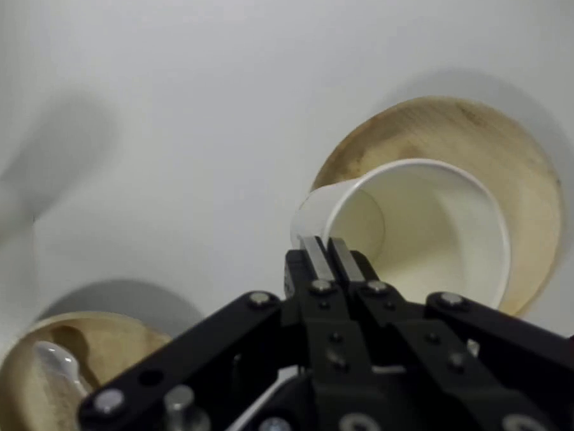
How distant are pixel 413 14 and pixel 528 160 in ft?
0.582

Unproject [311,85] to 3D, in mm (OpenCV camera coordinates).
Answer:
(23, -126, 453)

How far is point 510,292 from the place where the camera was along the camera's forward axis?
500 mm

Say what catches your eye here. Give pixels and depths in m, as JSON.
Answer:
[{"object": "pale round plate", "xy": [429, 122], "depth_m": 0.457}, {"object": "white paper cup", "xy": [416, 209], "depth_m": 0.237}]

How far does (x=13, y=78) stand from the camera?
1.421 ft

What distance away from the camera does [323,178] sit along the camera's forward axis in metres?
0.447

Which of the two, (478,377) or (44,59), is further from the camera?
(44,59)

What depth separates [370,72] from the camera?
1.490ft

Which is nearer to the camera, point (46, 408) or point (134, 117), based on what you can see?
point (134, 117)

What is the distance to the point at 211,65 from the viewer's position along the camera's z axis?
44.3 centimetres

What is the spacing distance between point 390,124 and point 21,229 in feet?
1.262

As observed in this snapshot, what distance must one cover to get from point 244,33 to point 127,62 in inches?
4.55

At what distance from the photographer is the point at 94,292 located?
48.2cm

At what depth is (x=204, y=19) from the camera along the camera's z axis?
43.4cm

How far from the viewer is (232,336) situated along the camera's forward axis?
0.104 m

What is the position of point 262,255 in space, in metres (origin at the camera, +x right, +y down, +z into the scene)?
(-0.026, 0.042, 0.484)

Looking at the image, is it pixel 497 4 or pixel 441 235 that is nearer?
pixel 441 235

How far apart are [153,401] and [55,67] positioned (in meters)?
0.441
